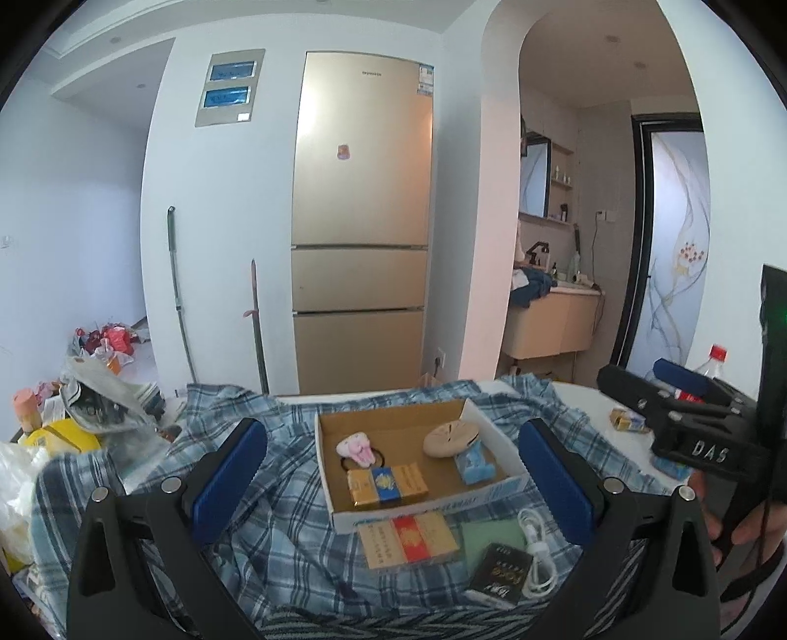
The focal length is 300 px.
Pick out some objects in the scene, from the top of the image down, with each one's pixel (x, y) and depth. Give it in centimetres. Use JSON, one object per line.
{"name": "gold refrigerator", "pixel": [362, 180], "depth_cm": 99.9}
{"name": "shallow cardboard box", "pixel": [399, 432], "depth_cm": 44.0}
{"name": "beige oval case", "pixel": [449, 439], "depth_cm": 38.0}
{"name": "pink hair tie", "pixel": [357, 447], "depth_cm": 36.6}
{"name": "small blue packet", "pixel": [472, 466], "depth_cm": 33.4}

